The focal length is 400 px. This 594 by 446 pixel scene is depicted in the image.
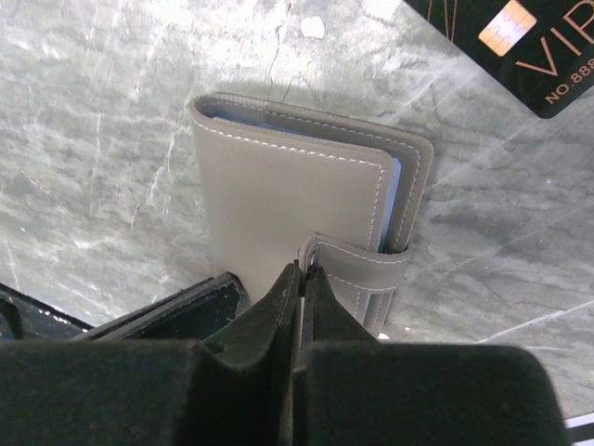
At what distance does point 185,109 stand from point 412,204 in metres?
0.090

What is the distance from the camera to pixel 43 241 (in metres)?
0.246

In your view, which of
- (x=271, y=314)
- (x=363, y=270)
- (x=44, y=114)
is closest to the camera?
(x=271, y=314)

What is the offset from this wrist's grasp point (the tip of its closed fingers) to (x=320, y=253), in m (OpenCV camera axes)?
(0.006, -0.007, -0.001)

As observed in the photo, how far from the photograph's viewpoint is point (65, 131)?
18.1 centimetres

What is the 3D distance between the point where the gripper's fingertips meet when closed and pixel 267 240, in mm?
20

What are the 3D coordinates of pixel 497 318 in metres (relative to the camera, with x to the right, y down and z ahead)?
(0.085, 0.040, 0.164)

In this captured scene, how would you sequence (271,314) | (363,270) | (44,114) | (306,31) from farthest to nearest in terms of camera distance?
(44,114)
(363,270)
(306,31)
(271,314)

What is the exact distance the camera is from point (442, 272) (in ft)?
0.522

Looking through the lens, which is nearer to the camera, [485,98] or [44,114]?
[485,98]

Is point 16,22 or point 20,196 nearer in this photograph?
point 16,22

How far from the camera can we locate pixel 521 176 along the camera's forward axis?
124mm

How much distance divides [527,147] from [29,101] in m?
0.196

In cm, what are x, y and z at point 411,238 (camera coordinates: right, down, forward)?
(4.4, 0.6, 15.4)

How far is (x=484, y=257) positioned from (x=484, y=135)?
0.166 feet

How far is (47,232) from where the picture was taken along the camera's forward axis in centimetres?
23.9

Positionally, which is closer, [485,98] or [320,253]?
[485,98]

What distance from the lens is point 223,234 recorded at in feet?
0.543

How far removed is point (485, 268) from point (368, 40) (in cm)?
9.4

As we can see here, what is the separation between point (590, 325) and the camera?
5.92 inches

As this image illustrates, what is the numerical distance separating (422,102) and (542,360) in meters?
0.130

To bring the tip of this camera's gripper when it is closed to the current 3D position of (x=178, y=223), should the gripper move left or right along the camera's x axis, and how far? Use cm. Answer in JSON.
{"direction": "left", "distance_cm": 5.9}

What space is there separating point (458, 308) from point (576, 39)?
111 mm

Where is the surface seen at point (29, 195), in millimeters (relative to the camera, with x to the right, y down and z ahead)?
(-142, -15, 222)

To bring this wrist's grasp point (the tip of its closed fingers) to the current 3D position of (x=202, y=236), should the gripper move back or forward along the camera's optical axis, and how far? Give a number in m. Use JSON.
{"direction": "forward", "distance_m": 0.045}

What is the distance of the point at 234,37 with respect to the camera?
0.129m

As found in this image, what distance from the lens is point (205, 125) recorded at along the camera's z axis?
140 millimetres
